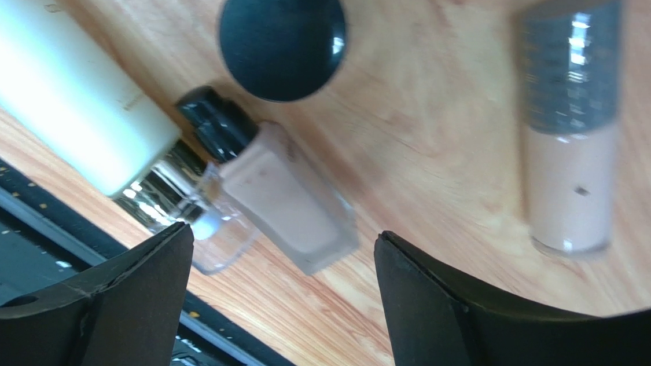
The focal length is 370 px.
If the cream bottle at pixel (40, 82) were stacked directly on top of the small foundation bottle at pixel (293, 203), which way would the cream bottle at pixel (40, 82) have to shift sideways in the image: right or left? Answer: right
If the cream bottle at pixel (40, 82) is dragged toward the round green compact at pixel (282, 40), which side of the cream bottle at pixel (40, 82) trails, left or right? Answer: left
